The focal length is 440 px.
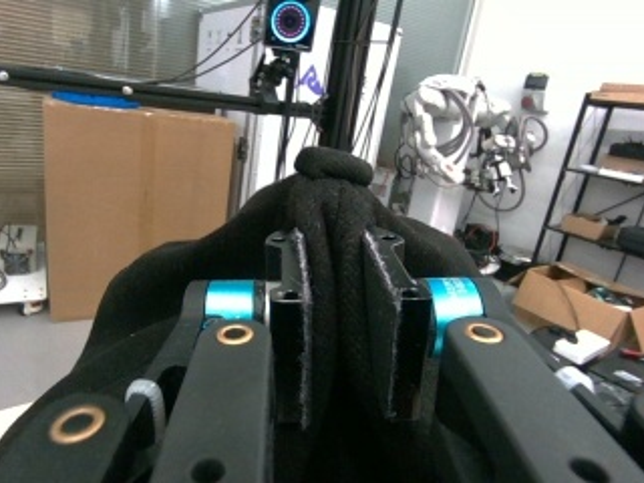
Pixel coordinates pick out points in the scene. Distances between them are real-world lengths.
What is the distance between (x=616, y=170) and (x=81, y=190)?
297.3 cm

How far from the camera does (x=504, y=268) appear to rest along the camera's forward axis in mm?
3117

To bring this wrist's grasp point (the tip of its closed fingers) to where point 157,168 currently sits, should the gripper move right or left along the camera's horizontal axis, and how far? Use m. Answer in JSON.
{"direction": "left", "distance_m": 0.644}

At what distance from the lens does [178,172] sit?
1712mm

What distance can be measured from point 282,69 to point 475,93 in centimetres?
208.4

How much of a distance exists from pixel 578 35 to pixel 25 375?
3614 millimetres

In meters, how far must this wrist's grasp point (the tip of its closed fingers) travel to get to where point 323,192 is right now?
0.03

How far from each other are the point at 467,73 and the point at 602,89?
3.254 ft

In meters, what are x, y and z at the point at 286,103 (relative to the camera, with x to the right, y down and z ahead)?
(-0.099, -0.382, 1.206)

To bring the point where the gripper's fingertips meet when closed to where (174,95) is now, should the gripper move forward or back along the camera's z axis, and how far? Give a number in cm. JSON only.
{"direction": "forward", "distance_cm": 95.5}

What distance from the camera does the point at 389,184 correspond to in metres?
3.12

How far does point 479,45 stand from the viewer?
3.48 metres

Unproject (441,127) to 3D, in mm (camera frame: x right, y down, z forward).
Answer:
(760, -728, 2867)

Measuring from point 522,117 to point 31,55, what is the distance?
3081 millimetres

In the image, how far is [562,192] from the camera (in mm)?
3091

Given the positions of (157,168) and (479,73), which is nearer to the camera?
(157,168)

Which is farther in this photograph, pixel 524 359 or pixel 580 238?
pixel 580 238

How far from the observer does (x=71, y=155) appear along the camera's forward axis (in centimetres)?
150.6

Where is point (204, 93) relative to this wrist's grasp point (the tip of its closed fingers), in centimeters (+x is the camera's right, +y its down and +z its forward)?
(-30.5, -39.1, 100.0)

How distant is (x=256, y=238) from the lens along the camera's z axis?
123 millimetres

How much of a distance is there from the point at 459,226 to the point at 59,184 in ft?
9.11

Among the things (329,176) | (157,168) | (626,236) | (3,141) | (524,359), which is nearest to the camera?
(524,359)

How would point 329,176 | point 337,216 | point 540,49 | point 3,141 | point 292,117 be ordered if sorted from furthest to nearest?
point 540,49, point 3,141, point 292,117, point 329,176, point 337,216

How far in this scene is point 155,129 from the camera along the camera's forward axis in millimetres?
1616

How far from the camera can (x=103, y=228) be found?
165.5 cm

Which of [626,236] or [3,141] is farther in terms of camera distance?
[626,236]

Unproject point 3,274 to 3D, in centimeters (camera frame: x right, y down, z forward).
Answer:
(-141.8, 14.8, 182.5)
